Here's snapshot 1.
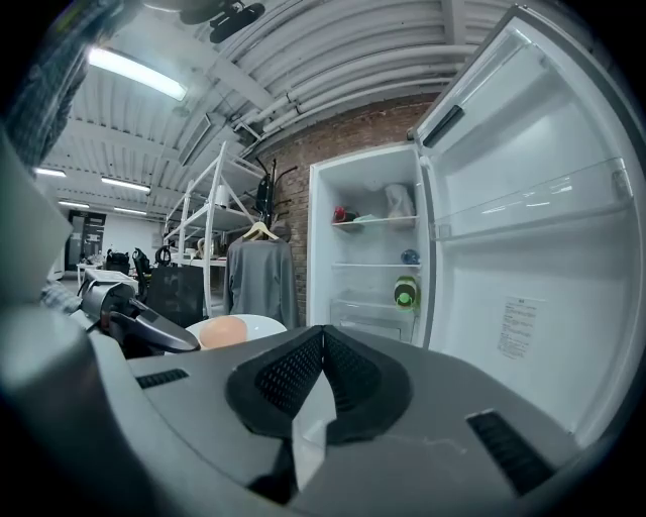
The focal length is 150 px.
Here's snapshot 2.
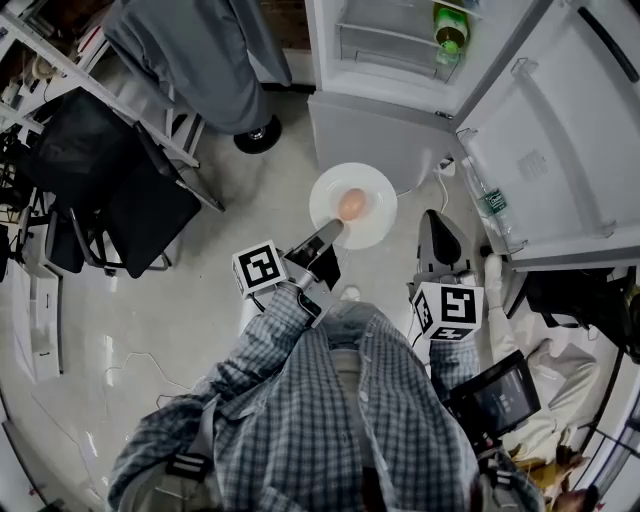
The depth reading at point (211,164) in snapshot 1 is 1.026 metres.
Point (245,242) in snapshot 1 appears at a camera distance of 0.889 metres.
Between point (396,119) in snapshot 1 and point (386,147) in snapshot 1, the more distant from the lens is point (396,119) in snapshot 1.
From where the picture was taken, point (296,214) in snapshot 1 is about 1.372 metres away.
